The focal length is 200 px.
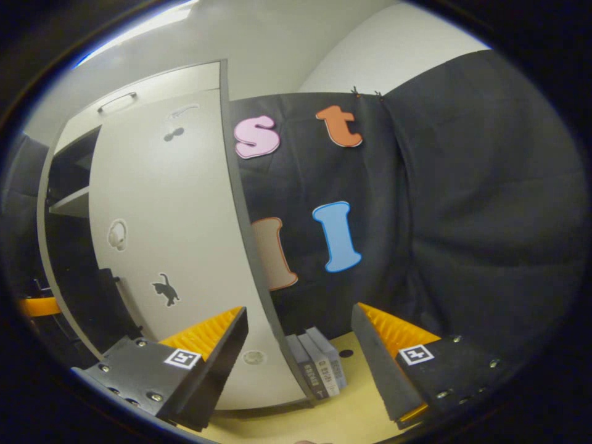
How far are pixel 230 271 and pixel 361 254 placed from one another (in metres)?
0.61

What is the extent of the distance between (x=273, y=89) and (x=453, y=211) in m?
2.33

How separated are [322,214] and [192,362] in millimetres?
712

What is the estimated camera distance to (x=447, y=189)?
61.7 cm

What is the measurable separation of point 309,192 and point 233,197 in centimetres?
50.5

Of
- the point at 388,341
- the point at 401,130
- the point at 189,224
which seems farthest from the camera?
the point at 401,130

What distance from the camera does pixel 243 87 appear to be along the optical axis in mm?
1650

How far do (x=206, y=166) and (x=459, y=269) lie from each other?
35.19 inches

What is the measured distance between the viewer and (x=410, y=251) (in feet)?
2.57

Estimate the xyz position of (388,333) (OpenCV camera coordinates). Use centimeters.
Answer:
(5.5, 7.6, 9.2)

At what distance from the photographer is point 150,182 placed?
0.23 m

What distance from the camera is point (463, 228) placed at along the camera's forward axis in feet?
1.82

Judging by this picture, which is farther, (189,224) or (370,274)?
(370,274)

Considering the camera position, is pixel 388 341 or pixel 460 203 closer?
pixel 388 341

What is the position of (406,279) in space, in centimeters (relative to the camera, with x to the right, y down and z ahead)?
(51.5, 30.0, 78.4)

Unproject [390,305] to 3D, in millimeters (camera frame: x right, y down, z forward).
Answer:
(441, 439, 766)

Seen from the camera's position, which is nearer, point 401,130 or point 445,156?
point 445,156

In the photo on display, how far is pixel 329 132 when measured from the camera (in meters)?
0.79

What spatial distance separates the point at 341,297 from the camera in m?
0.73

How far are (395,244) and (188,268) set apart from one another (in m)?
0.79

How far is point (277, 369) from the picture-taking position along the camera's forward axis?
26.3cm

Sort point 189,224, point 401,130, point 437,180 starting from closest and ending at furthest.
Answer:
point 189,224, point 437,180, point 401,130

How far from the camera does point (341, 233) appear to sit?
2.454 feet
